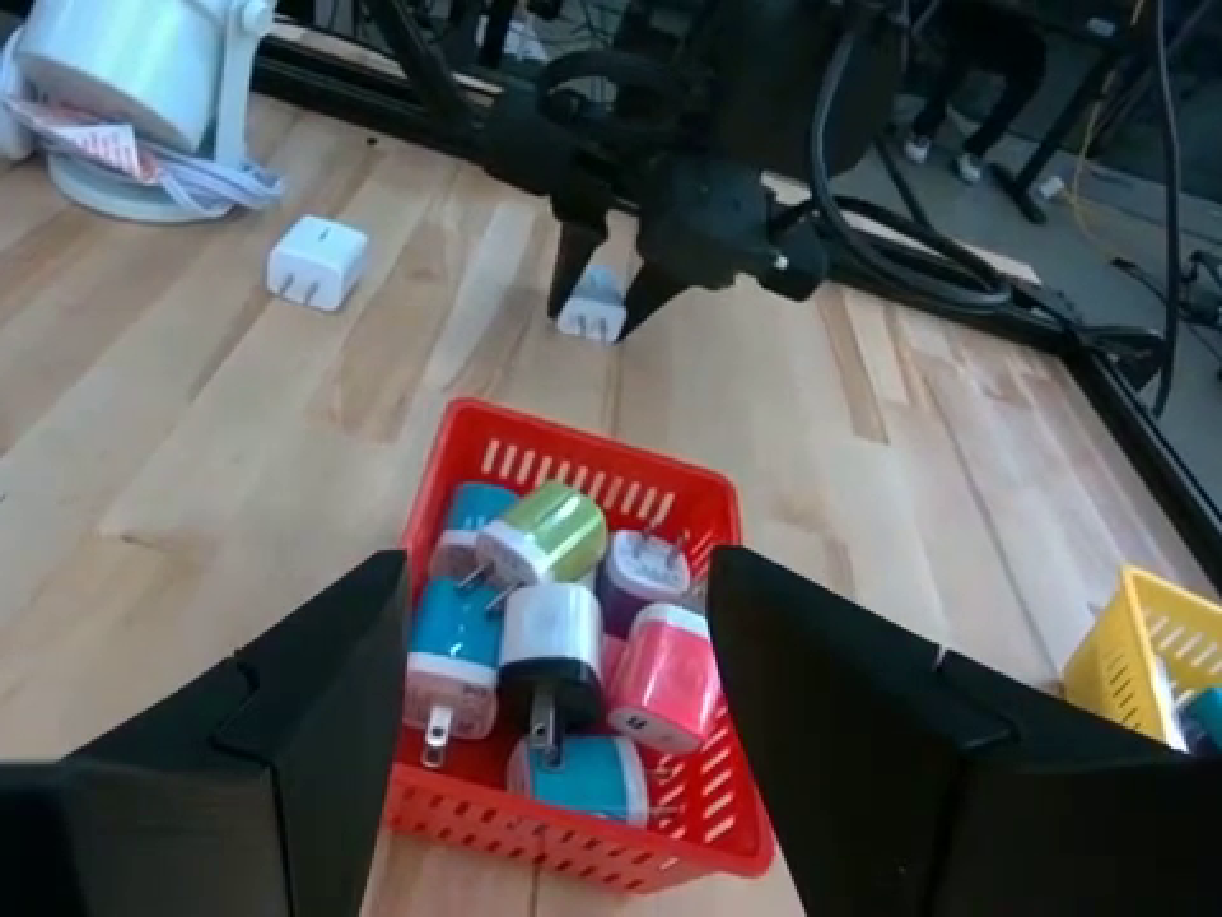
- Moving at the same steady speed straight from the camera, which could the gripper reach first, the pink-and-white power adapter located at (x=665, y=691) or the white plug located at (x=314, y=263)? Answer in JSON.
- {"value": "the pink-and-white power adapter"}
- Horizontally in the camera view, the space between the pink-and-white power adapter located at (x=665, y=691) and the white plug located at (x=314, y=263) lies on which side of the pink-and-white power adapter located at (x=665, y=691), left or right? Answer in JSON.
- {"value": "left"}
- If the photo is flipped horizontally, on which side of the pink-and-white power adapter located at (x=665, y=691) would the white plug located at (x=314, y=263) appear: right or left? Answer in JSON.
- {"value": "right"}
